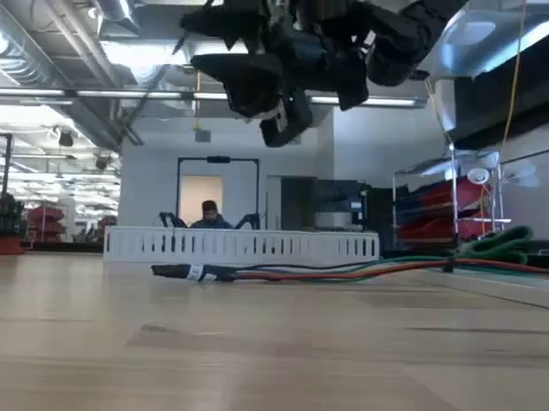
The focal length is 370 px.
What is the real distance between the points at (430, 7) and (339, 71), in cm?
11.8
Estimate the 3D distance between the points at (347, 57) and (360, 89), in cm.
4.1
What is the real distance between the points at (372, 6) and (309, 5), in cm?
6.6
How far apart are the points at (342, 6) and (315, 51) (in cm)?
8.3
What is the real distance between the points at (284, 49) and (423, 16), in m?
0.155
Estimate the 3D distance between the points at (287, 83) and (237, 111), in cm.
6.6
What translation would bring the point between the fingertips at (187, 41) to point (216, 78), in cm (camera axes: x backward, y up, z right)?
-1.2, -2.8, 2.6
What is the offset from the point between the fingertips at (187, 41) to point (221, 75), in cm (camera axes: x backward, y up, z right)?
-0.9, -2.7, 3.0
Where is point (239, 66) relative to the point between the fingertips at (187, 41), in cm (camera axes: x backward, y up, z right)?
0.3, -2.3, 4.6
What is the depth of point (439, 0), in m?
0.397
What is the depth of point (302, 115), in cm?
32.2
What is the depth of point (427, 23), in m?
0.385
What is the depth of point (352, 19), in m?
0.411
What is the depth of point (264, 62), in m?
0.329
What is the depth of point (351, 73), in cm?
40.4
